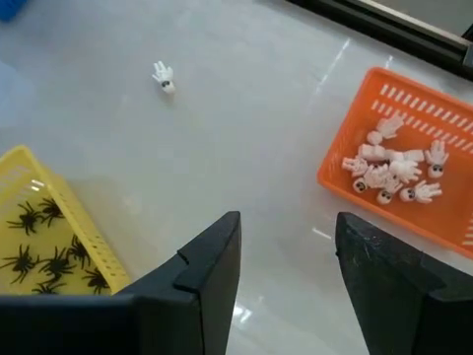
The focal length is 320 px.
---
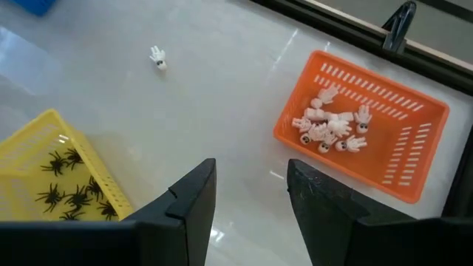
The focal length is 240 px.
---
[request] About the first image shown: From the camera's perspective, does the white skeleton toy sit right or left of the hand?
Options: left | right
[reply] left
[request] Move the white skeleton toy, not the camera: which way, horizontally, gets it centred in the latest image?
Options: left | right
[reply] right
